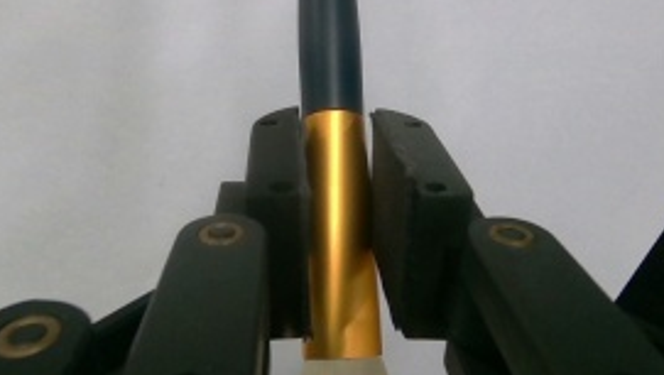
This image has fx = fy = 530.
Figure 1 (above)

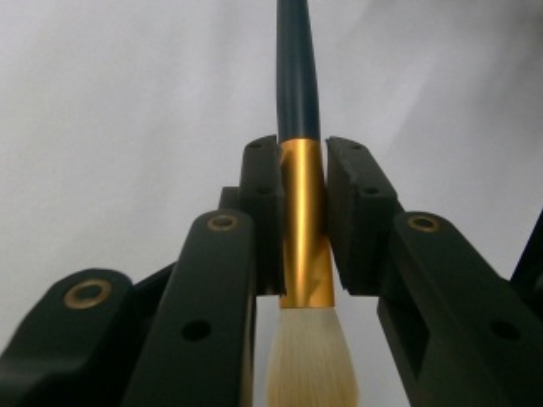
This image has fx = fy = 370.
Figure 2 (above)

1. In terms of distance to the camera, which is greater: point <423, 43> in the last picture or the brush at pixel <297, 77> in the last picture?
point <423, 43> in the last picture
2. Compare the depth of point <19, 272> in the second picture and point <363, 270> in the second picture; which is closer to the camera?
point <363, 270> in the second picture
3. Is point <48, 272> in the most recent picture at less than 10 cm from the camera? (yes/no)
No.
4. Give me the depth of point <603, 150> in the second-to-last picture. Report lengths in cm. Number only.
20.5
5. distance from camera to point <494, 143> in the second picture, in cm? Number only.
20.8
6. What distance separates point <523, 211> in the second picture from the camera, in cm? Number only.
20.1
